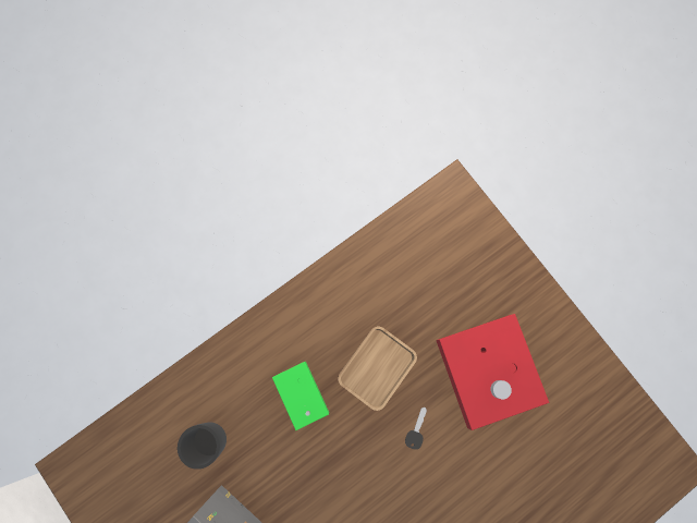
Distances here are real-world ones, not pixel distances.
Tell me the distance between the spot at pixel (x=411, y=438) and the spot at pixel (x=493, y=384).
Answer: 13.2 cm
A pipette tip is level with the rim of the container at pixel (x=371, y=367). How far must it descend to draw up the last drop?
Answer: 2.5 cm
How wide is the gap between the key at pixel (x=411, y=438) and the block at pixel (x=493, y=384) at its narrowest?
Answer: 4.4 cm
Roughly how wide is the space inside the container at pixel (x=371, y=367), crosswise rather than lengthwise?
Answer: 6.5 cm
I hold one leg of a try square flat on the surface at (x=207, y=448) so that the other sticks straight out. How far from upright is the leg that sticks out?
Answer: 2°
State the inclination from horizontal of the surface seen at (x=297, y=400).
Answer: 0°
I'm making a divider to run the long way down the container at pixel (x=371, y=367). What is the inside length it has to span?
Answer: 8.7 cm
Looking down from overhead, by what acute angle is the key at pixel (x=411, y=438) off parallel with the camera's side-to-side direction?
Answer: 70°
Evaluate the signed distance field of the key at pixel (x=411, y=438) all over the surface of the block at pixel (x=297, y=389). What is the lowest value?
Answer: 10.8 cm
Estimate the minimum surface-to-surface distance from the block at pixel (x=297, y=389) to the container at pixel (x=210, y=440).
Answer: 8.7 cm
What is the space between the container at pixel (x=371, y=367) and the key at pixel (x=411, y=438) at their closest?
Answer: 4.5 cm
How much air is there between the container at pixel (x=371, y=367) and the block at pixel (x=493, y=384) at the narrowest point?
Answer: 3.6 cm
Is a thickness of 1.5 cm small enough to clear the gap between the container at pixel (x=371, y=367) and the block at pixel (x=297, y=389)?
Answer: Yes
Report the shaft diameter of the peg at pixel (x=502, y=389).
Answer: 2.4 cm
